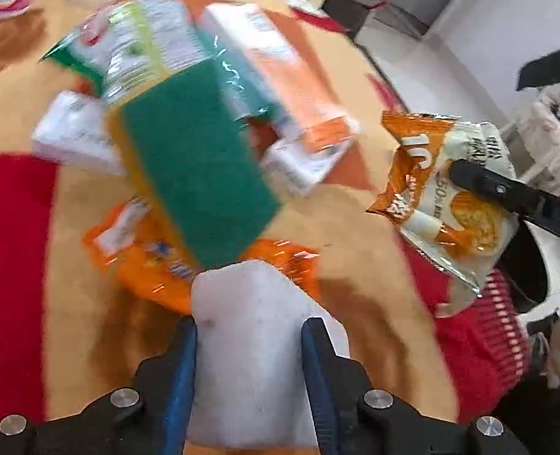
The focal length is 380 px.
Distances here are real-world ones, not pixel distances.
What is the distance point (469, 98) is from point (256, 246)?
305.0 centimetres

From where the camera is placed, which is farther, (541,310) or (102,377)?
(541,310)

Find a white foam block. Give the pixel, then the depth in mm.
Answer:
(250, 390), 99 mm

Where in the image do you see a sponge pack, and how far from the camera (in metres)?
[133, 48], 0.186 metres

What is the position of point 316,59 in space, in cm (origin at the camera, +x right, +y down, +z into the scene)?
(4.9, -21.5, 44.8)

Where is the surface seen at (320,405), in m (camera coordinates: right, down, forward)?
(0.010, 0.043, 0.084)

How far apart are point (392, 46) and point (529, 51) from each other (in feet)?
3.863

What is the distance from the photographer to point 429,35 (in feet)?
10.272

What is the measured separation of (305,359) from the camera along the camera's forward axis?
0.353 feet

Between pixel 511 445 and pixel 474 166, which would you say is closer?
pixel 511 445

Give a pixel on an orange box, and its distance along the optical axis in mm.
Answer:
(280,72), 281 mm

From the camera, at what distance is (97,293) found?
0.177 metres

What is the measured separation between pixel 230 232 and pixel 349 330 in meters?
0.107

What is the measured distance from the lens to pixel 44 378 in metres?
0.141

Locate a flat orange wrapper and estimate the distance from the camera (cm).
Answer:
(158, 268), 18.2 cm

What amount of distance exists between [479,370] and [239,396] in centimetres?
26.8

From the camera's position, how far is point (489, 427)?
0.213ft

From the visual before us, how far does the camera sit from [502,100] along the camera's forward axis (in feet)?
8.298

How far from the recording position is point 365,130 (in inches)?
15.52

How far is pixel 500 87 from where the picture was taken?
8.307ft

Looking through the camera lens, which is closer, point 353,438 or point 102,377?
point 353,438
